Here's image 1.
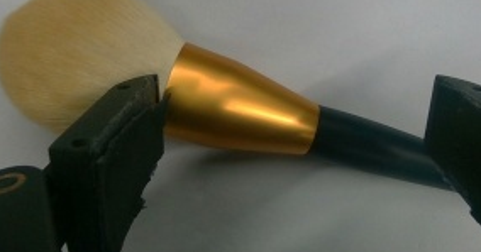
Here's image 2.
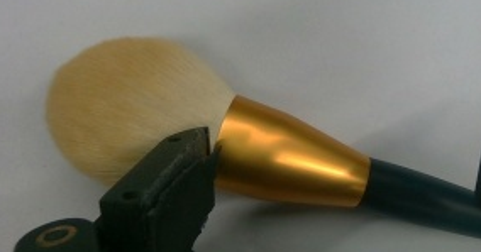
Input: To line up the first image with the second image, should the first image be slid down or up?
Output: down
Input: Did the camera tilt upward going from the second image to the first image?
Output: no
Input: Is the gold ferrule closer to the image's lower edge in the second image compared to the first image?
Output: yes
